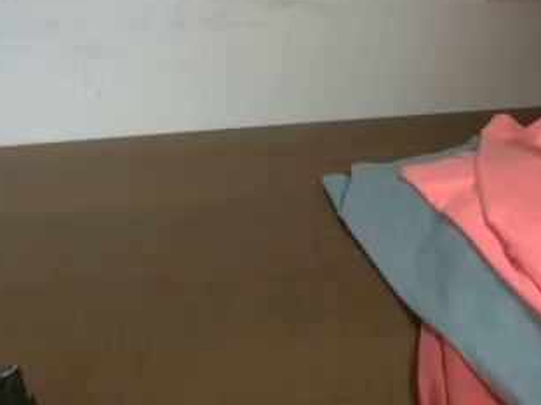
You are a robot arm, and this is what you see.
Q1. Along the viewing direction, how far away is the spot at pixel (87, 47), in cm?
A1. roughly 56.7 centimetres

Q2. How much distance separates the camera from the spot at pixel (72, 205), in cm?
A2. roughly 49.6 centimetres

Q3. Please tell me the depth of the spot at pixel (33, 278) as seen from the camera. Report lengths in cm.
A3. roughly 40.8 centimetres

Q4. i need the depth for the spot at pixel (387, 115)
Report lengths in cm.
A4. roughly 64.5 centimetres

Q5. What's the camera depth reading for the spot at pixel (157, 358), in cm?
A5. roughly 33.7 centimetres

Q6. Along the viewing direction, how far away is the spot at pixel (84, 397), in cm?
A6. roughly 31.3 centimetres

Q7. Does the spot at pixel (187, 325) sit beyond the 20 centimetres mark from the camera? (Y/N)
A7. Y

